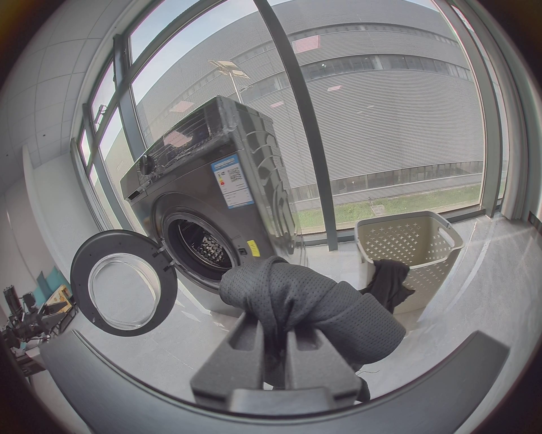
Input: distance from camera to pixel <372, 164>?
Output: around 0.722 metres
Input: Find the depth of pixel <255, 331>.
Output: around 0.065 metres
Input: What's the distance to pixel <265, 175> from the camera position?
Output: around 0.380 metres
